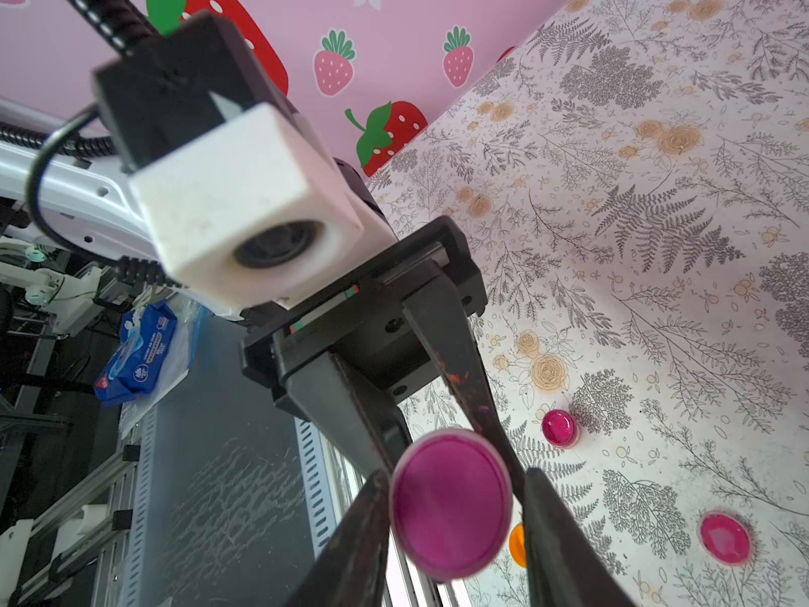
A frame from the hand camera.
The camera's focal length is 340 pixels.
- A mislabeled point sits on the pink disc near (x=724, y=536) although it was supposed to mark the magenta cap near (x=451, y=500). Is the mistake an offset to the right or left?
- right
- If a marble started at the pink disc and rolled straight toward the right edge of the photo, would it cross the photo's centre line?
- no
